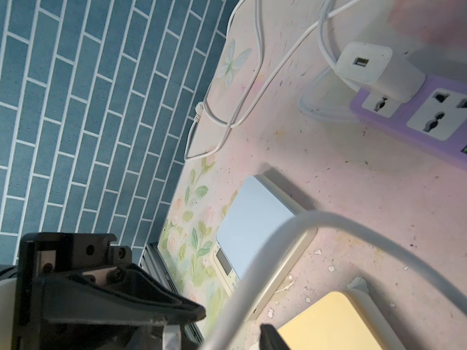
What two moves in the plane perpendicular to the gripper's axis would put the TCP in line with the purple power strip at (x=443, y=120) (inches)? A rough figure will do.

8 to the right, 2 up

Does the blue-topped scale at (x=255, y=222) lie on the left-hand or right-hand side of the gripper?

right

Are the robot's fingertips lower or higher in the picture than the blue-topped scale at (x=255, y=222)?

lower

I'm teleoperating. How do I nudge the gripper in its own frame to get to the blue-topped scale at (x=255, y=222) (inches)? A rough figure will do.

3 to the right, 4 down, 9 forward

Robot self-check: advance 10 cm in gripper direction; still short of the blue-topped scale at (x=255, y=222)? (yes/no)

yes

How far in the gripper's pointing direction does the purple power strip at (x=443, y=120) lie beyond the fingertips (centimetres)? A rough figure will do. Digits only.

14

